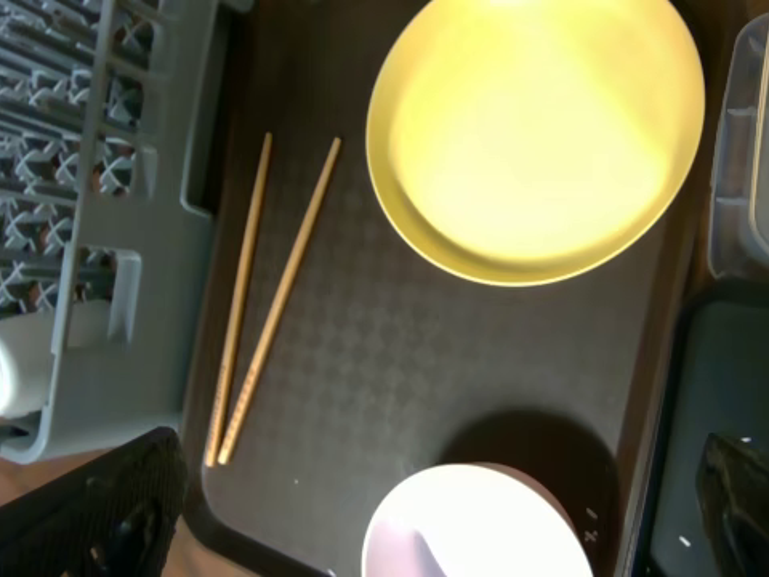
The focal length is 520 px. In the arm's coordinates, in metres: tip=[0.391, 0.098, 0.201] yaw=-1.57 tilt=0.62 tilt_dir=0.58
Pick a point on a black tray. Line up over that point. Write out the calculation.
Black tray: at (744, 390)
Spot straight below the gripper: (570, 378)
Offset right in the picture ≈ 0.085 m
Offset up in the picture ≈ -0.003 m
Picture right, in the arm's axes = (cos(yaw), sin(yaw)) = (cos(-1.57), sin(-1.57)) = (0.001, -1.000)
Picture up, in the arm's axes = (-sin(yaw), cos(yaw)) = (1.000, 0.001)
Move = offset right · picture right + offset up · picture up = 0.085 · (0.001, -1.000) + (-0.003) · (1.000, 0.001) = (-0.003, -0.085) m
New position = tip + move = (0.391, 0.098) + (-0.003, -0.085) = (0.388, 0.013) m
Length of the move = √((-0.003)² + (-0.085)²) = 0.085 m
Lined up already (within 0.02 m)? 0.085 ≥ 0.02, so no
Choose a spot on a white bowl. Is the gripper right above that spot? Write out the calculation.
White bowl: at (468, 521)
Spot straight below the gripper: (570, 378)
Offset right in the picture ≈ -0.057 m
Offset up in the picture ≈ -0.084 m
Picture right, in the arm's axes = (cos(yaw), sin(yaw)) = (cos(-1.57), sin(-1.57)) = (0.001, -1.000)
Picture up, in the arm's axes = (-sin(yaw), cos(yaw)) = (1.000, 0.001)
Move = offset right · picture right + offset up · picture up = -0.057 · (0.001, -1.000) + (-0.084) · (1.000, 0.001) = (-0.084, 0.057) m
New position = tip + move = (0.391, 0.098) + (-0.084, 0.057) = (0.307, 0.155) m
Length of the move = √((-0.084)² + 0.057²) = 0.102 m
Lined up (within 0.02 m)? 0.102 ≥ 0.02, so no
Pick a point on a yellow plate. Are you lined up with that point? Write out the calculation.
Yellow plate: at (537, 111)
Spot straight below the gripper: (570, 378)
Offset right in the picture ≈ -0.016 m
Offset up in the picture ≈ 0.152 m
Picture right, in the arm's axes = (cos(yaw), sin(yaw)) = (cos(-1.57), sin(-1.57)) = (0.001, -1.000)
Picture up, in the arm's axes = (-sin(yaw), cos(yaw)) = (1.000, 0.001)
Move = offset right · picture right + offset up · picture up = -0.016 · (0.001, -1.000) + 0.152 · (1.000, 0.001) = (0.152, 0.016) m
New position = tip + move = (0.391, 0.098) + (0.152, 0.016) = (0.543, 0.114) m
Length of the move = √(0.152² + 0.016²) = 0.153 m
Lined up (within 0.02 m)? 0.153 ≥ 0.02, so no
